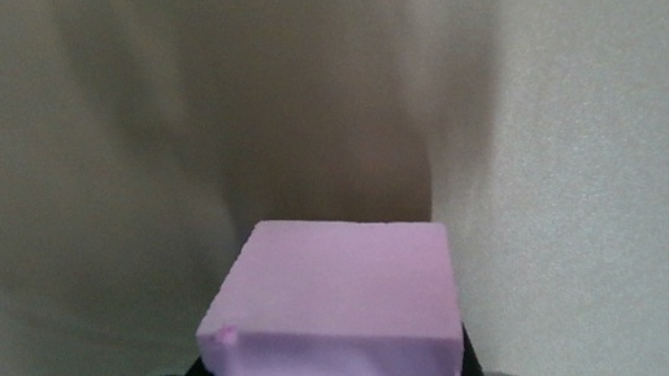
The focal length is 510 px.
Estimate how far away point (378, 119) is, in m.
0.171
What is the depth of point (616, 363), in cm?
19.8
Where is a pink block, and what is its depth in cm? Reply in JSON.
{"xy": [331, 341], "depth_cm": 11.4}
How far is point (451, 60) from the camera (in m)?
0.161
